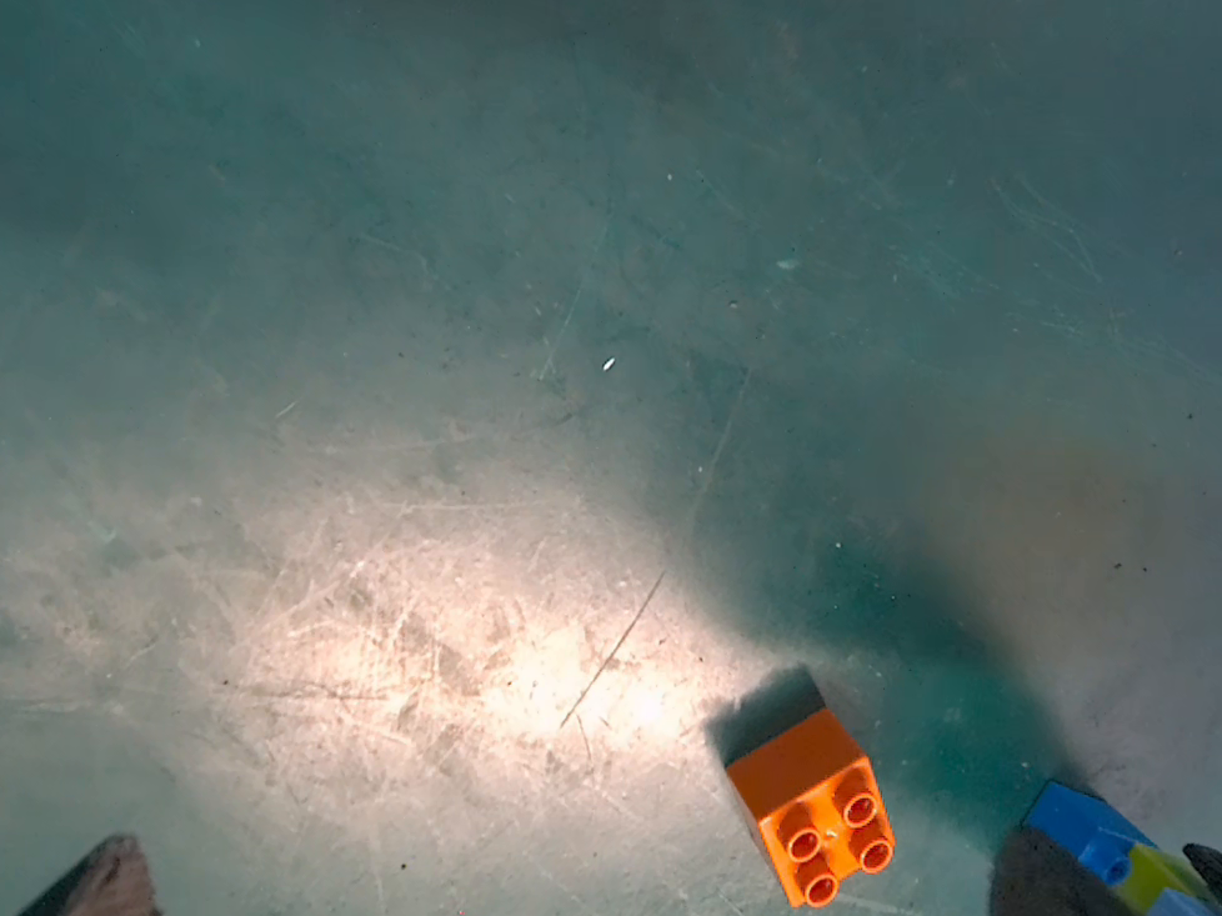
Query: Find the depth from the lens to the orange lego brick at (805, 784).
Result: 0.208 meters.
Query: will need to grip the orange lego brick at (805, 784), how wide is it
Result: 0.031 meters.
